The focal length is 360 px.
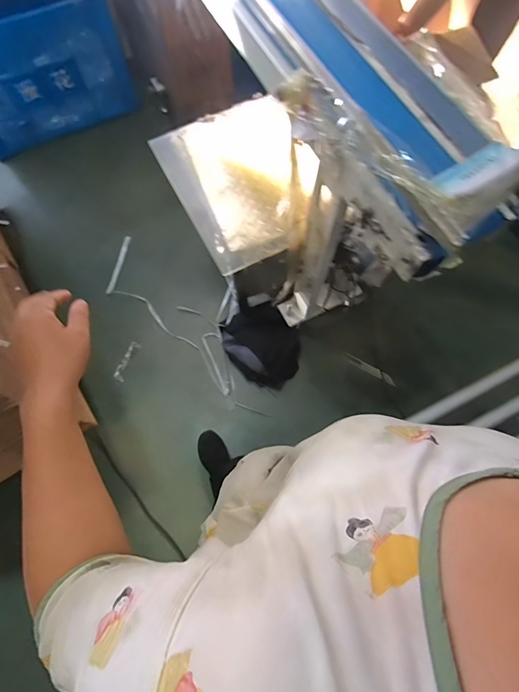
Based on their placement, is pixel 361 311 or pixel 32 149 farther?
pixel 32 149

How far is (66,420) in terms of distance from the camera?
1.066 ft

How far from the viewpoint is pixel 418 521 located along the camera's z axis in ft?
0.548

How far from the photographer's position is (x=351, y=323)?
1412 millimetres

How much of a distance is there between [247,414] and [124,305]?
0.689 metres

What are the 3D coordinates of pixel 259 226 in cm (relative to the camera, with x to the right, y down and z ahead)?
(-0.1, -36.1, 108.1)

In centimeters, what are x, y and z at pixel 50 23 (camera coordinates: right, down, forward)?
(-91.6, -141.3, 156.3)

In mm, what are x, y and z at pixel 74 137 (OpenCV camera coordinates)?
(-996, -1126, 1927)

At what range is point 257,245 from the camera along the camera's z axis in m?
1.057

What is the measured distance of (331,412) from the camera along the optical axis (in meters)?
1.345

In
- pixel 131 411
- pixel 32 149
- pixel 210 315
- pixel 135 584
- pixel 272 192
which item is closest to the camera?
pixel 135 584

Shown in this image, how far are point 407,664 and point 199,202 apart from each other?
1.142 metres

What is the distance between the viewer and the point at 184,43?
4.653 feet

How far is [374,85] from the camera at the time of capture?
745 millimetres

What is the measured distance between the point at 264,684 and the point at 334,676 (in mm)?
22

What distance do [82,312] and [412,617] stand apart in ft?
1.229

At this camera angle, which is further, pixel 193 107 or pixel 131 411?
pixel 193 107

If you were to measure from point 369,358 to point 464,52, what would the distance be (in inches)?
37.44

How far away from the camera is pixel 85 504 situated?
30.4cm

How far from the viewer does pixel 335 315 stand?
1411 mm

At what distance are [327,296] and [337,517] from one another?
124.5 cm

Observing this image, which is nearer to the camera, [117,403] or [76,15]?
[117,403]

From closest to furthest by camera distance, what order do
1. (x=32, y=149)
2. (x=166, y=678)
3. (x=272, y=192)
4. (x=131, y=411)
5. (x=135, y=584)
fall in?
(x=166, y=678)
(x=135, y=584)
(x=272, y=192)
(x=131, y=411)
(x=32, y=149)
